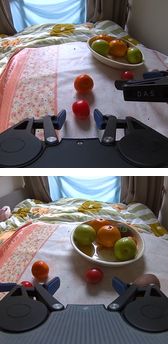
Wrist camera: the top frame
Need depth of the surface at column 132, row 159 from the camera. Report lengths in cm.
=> 3.7
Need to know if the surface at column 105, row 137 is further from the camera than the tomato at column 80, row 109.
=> No.
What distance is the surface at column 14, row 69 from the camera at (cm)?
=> 24.5
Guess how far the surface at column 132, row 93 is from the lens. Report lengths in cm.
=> 10.0
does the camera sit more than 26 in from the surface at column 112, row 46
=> No.
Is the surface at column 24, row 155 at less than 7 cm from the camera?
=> Yes.
